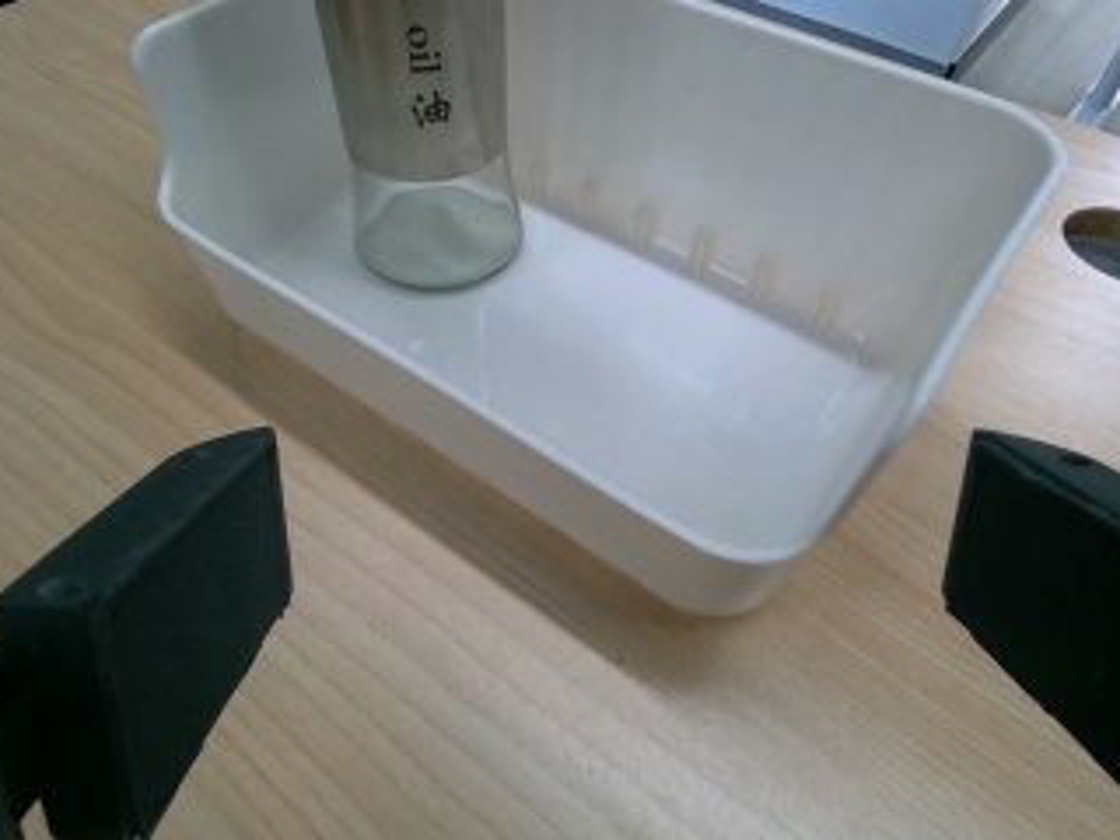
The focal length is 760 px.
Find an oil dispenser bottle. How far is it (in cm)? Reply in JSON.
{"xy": [425, 166], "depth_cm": 23.7}
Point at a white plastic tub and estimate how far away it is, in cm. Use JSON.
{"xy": [789, 229], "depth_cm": 25.8}
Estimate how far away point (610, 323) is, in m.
0.27
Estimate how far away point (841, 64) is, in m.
0.22
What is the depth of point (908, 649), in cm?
20.3
